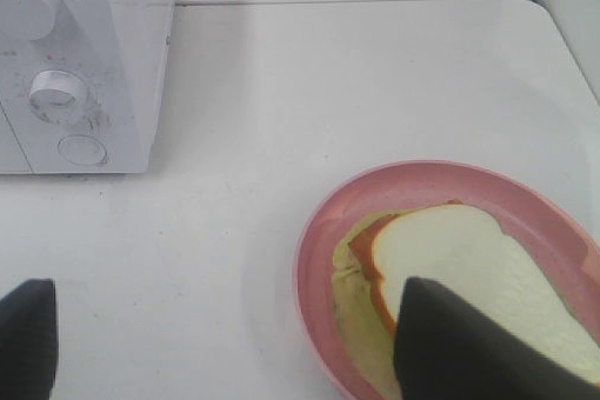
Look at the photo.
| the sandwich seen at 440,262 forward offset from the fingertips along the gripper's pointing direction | 8.6 inches |
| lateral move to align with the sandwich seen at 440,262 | right: 5.4 inches |
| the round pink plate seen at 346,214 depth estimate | 17.3 inches |
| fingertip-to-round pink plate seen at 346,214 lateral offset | right: 3.7 inches |
